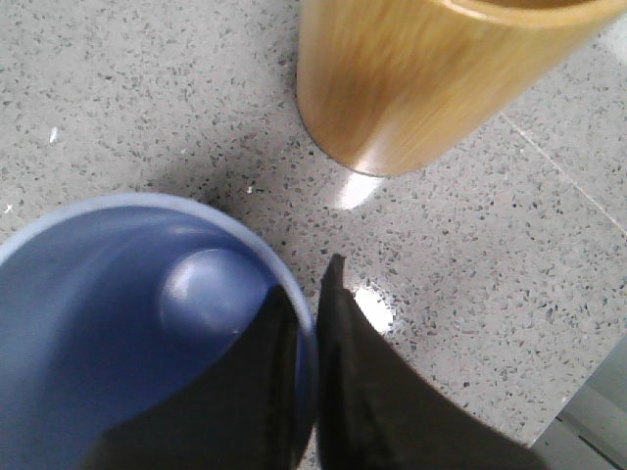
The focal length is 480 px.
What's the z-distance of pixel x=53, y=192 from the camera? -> 20.8 cm
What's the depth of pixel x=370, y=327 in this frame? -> 10.0 cm
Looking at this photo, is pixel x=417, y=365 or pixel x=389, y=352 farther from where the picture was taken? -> pixel x=417, y=365
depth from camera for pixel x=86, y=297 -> 13.9 cm
